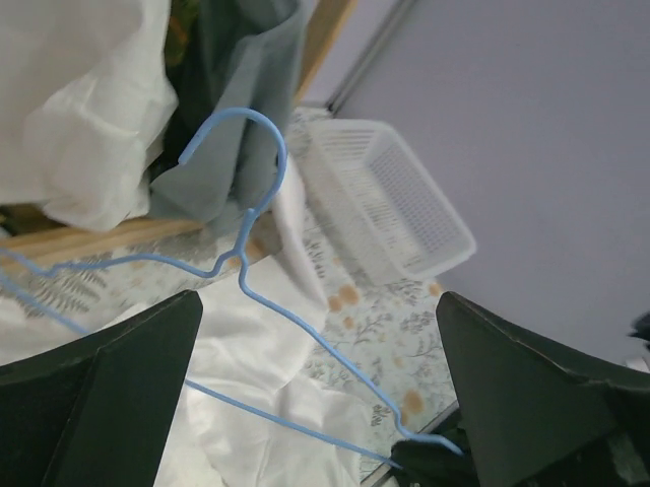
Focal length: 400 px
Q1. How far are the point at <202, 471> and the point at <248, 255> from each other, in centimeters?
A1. 31.8 cm.

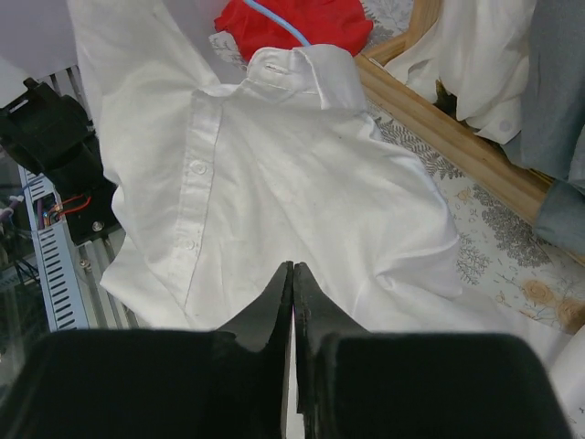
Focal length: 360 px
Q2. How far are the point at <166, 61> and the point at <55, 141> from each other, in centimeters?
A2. 19.4 cm.

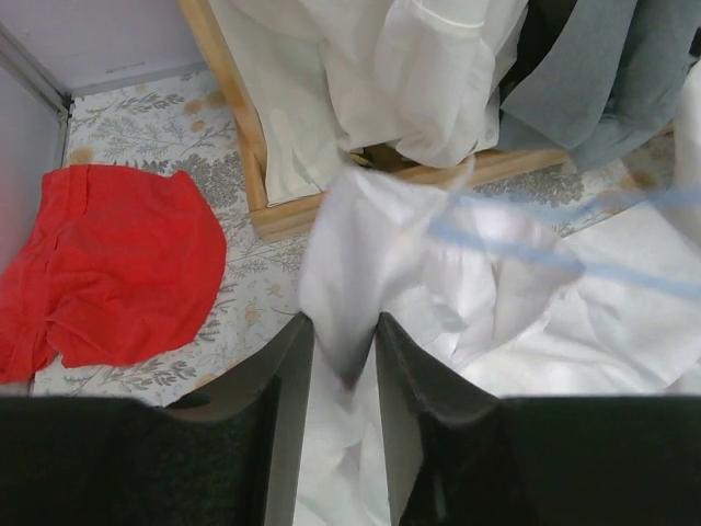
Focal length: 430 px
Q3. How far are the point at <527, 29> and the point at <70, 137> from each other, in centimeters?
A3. 62.6 cm.

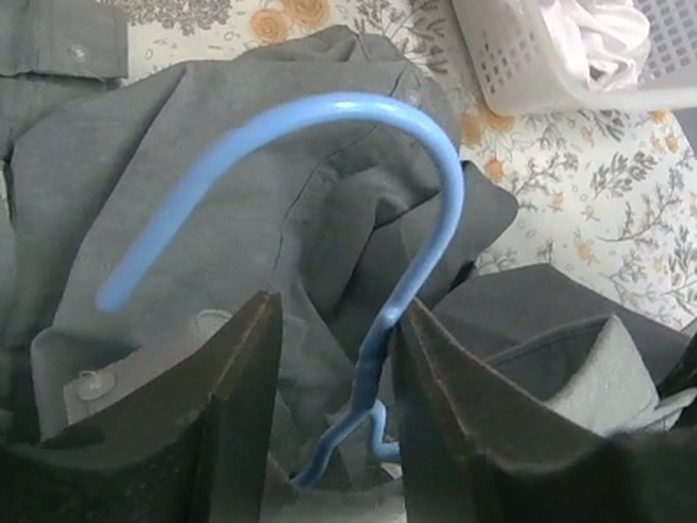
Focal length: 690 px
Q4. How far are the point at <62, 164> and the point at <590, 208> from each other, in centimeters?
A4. 43.3 cm.

